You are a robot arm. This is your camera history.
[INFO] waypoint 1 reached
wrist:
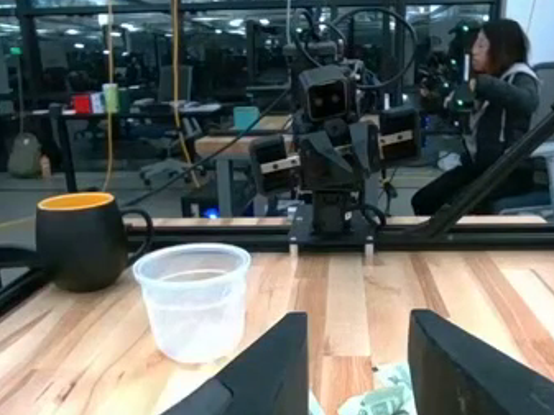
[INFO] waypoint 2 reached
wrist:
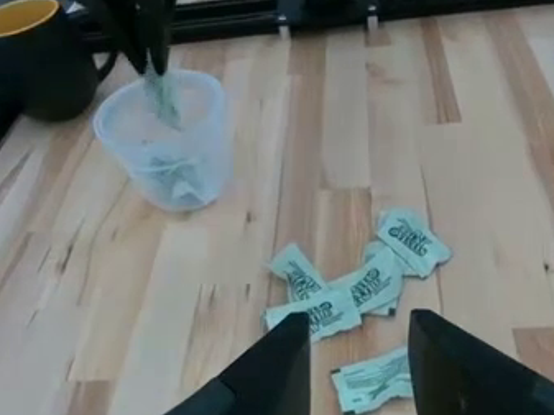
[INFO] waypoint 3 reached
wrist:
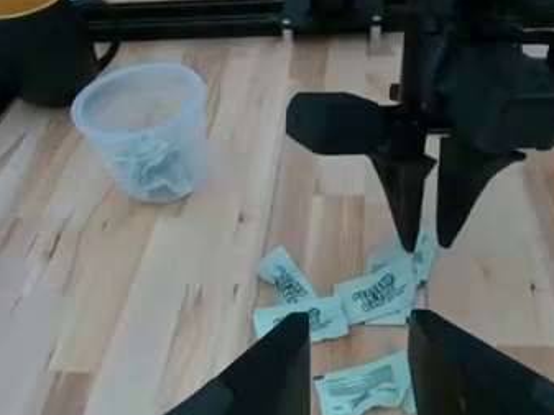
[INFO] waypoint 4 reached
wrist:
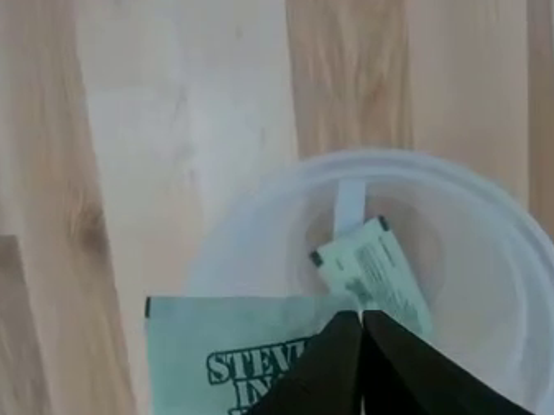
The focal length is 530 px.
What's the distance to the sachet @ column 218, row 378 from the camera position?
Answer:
Around 0.11 meters.
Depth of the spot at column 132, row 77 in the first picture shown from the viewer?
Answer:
Around 4.68 meters.
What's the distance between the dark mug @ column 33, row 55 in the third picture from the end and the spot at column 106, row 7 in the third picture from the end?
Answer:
Around 0.25 meters.
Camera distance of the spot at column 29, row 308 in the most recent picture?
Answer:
Around 0.25 meters.
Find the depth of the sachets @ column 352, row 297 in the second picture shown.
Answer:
Around 0.37 meters.
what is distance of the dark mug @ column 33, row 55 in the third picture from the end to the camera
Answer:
Around 0.55 meters.
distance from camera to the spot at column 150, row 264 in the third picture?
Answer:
Around 0.42 meters.
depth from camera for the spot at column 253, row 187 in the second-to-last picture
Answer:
Around 0.48 meters.
